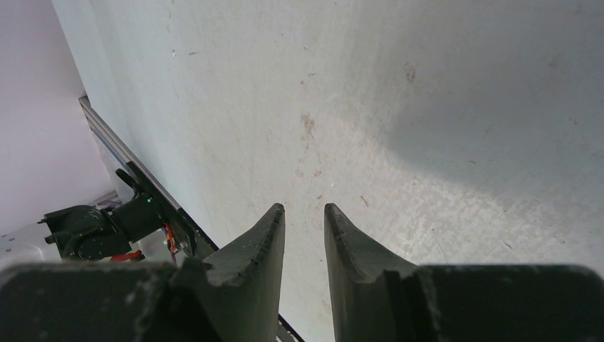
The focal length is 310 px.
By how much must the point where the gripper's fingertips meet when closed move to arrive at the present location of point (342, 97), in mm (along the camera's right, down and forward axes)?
(20, -55, 7)

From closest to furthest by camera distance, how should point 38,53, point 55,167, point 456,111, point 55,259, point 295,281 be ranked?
point 456,111
point 295,281
point 55,259
point 38,53
point 55,167

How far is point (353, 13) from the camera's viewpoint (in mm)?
132

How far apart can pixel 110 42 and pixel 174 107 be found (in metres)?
0.13

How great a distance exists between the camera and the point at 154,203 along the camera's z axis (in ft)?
1.59

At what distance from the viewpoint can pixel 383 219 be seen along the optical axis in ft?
0.57

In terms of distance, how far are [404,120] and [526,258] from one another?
7.7cm

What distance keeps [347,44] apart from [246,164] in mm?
143

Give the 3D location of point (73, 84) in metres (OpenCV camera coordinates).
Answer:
(-0.454, -0.171, 0.595)

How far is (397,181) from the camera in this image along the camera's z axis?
156 mm

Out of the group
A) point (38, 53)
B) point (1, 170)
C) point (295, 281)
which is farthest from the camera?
point (1, 170)

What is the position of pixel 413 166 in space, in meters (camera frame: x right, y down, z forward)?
(0.052, -0.002, 0.145)

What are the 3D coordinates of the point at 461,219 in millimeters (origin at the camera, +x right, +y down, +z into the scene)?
(72, 22, 140)

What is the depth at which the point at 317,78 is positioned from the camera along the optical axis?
16.3 centimetres

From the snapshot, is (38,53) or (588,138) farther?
(38,53)

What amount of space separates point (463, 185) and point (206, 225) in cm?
34.2

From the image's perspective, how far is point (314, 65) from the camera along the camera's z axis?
0.525 ft

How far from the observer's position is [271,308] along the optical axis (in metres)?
0.10

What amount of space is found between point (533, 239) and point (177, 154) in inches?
13.45

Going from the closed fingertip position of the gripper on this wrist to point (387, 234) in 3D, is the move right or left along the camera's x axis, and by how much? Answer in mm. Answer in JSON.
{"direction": "right", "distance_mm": 49}

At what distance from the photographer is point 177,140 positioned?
0.34 meters

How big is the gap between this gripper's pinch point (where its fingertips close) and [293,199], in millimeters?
80

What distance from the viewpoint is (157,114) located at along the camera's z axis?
1.141 feet

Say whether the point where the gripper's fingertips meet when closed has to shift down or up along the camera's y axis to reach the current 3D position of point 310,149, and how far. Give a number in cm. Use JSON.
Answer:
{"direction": "up", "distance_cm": 3.1}

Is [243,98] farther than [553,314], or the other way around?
[243,98]

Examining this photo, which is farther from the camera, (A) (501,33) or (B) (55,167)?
(B) (55,167)

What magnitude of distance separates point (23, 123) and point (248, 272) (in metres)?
0.73
